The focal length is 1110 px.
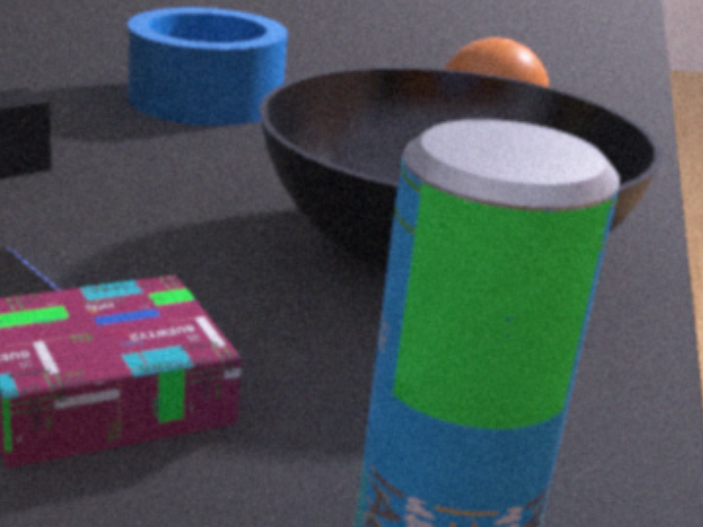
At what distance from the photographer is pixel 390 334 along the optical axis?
289 mm

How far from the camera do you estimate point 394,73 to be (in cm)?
59.8

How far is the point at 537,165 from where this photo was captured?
0.269 metres

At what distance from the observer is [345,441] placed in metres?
0.391

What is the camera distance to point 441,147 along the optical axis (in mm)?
274

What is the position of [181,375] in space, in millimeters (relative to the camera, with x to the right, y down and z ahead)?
(-58, 38, 372)

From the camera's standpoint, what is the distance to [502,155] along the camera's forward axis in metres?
0.273

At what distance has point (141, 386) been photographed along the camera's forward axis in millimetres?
367

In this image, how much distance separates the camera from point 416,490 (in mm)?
295

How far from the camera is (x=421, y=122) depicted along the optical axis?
0.604m
